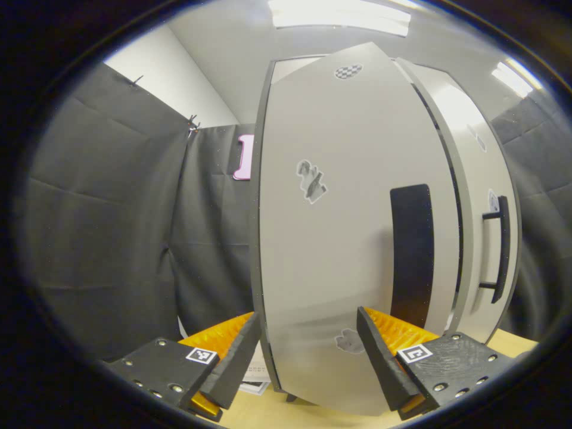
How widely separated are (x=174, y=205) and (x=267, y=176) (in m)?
0.808

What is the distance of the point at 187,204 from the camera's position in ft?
2.892

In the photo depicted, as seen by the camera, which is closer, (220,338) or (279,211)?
(220,338)

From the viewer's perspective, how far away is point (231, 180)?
3.038 feet

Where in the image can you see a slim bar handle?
(505,249)

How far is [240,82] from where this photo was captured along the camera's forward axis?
168.2 centimetres

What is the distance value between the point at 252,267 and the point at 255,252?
0.027 metres

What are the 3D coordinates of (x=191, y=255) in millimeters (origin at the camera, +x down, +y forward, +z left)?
(218, 819, 458)

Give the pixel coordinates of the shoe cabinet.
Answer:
(281,67)

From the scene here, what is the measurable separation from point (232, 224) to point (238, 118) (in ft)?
7.620

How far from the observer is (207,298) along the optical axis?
0.780 meters

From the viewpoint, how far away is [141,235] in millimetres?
668

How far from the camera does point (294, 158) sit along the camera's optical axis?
0.262 metres

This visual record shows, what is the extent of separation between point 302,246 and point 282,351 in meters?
0.205

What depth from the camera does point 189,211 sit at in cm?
87.3

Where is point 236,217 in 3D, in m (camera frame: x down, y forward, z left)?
(0.017, 0.880, 0.236)

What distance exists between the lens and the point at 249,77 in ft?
5.289

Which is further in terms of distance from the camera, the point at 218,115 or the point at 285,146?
the point at 218,115
